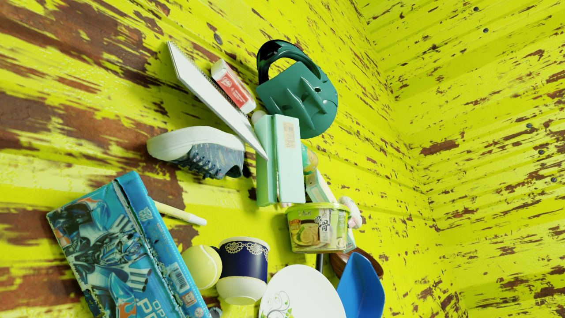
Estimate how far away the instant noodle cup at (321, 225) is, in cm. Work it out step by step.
Edges: (288, 226), (348, 226)
Physical size across the view ~ 13.2 cm
Size in the image = 348 - 288 = 60 px
Focal length ~ 410 px
Depth = focal length * physical size / size in the image = 410 * 13.2 / 60 = 90.2 cm
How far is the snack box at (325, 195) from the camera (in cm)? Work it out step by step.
Edges: (308, 174), (353, 249)
Physical size across the view ~ 22.6 cm
Size in the image = sqrt((353 - 308)**2 + (249 - 174)**2) = 87 px
Depth = focal length * physical size / size in the image = 410 * 22.6 / 87 = 106.5 cm
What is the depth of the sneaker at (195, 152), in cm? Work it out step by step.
Edges: (147, 150), (244, 154)
Physical size across the view ~ 16.6 cm
Size in the image = sqrt((244 - 147)**2 + (154 - 150)**2) = 97 px
Depth = focal length * physical size / size in the image = 410 * 16.6 / 97 = 70.2 cm
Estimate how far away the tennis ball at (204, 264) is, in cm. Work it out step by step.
Edges: (192, 246), (212, 286)
Physical size across the view ~ 6.6 cm
Size in the image = sqrt((212 - 192)**2 + (286 - 246)**2) = 45 px
Depth = focal length * physical size / size in the image = 410 * 6.6 / 45 = 60.1 cm
